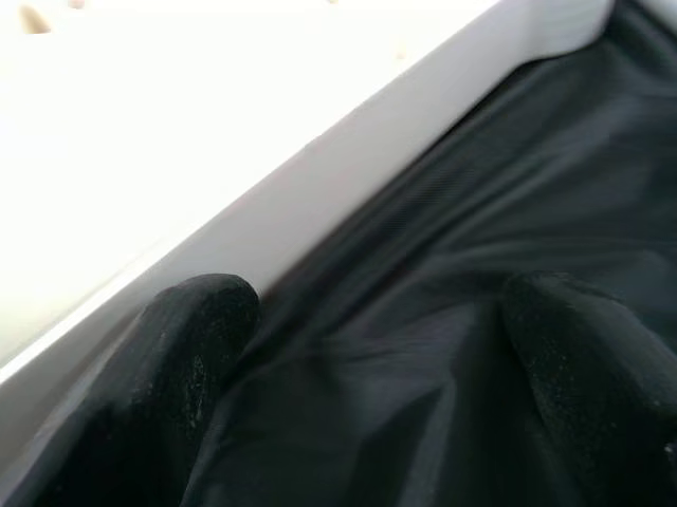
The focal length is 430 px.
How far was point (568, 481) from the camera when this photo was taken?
7.3cm

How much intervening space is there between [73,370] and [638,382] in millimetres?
86

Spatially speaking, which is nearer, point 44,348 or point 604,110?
point 44,348

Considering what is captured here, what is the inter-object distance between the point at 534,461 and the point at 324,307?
0.180 ft

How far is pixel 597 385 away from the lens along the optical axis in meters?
0.064

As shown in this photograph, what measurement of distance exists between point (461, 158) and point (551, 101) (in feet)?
0.146

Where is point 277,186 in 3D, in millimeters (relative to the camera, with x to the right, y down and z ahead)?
(-13, -13, 93)

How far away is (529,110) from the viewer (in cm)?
14.4

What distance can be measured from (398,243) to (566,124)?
0.256 ft

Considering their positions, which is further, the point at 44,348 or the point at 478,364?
the point at 478,364

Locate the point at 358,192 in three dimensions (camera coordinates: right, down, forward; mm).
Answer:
(5, -15, 119)

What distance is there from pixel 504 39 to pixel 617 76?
5.0 centimetres

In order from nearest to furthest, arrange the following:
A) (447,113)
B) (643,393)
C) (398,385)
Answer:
(643,393), (398,385), (447,113)

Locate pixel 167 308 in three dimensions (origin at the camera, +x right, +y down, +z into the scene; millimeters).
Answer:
(-29, 10, 71)

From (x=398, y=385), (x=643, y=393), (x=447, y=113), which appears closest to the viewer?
(x=643, y=393)

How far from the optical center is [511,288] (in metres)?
0.095

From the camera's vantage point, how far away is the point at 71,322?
0.232ft

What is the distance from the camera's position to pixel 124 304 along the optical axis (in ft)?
0.248

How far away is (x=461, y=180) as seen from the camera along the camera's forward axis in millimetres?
128

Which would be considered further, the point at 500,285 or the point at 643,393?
the point at 500,285

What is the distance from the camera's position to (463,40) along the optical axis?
12.2 centimetres

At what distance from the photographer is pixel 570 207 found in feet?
0.394
